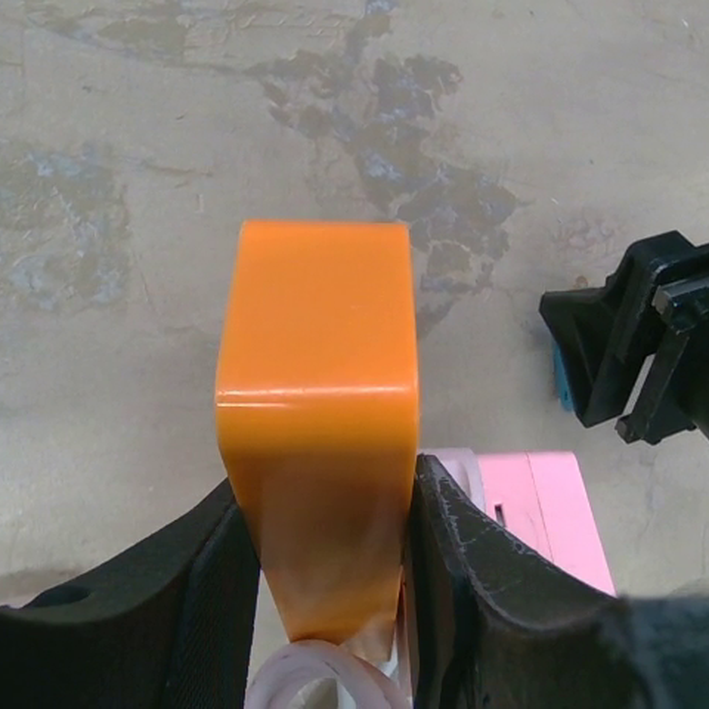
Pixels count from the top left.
If the pink plastic cube @ [548, 508] and the tall orange plastic block @ [321, 318] were packed into a tray keeping their left-to-right order from the photo, which end would the pink plastic cube @ [548, 508] go in, right or left? Right
To get the tall orange plastic block @ [321, 318] sliding toward the pink plastic cube @ [548, 508], which side of it do I hit, right or left, camera view? Left
To make 'the tall orange plastic block @ [321, 318] is ___ the camera than the pink plastic cube @ [548, 508]' true, which would you put in the blank, farther from or closer to? Closer to
